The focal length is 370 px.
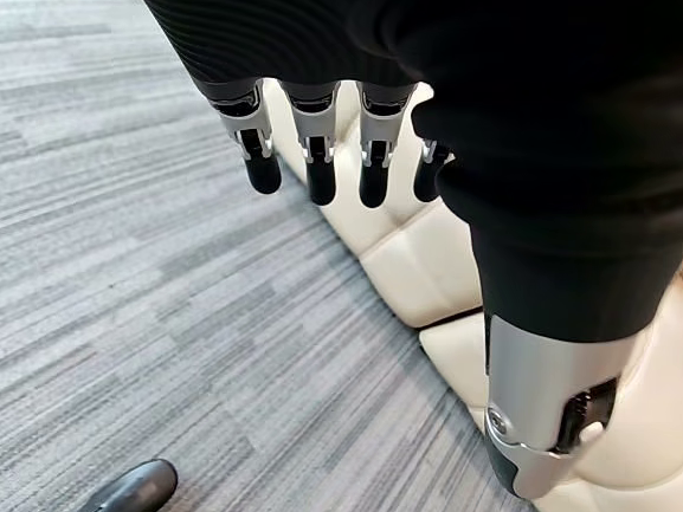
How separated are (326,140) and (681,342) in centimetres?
86.1

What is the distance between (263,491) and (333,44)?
0.675m

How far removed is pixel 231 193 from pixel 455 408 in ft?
2.299

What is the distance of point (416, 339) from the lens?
2.854 feet

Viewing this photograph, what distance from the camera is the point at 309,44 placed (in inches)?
3.07

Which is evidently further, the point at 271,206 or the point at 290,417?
the point at 271,206

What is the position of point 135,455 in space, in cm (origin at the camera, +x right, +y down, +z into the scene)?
(-29.6, 28.8, 52.5)

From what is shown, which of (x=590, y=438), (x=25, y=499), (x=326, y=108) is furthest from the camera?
(x=25, y=499)

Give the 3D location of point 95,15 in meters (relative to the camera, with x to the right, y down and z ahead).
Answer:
(-0.500, -0.488, 0.780)

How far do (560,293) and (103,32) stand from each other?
3.264 feet

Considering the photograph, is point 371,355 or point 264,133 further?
point 371,355

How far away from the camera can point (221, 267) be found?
2.298 ft

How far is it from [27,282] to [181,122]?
41.3cm

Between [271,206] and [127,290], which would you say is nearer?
[127,290]

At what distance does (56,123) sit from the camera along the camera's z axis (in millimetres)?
659

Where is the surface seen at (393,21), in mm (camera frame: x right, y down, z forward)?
(8, -34, 56)

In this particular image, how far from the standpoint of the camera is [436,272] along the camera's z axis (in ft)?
2.155

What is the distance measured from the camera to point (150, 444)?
53.9 centimetres

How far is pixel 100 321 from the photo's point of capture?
1.878 feet

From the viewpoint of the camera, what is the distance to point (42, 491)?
0.462 meters

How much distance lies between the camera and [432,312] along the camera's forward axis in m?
0.717

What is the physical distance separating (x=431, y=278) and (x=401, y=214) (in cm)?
13.0

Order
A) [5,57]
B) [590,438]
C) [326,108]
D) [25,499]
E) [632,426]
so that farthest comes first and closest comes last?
[5,57] > [632,426] > [25,499] > [326,108] > [590,438]
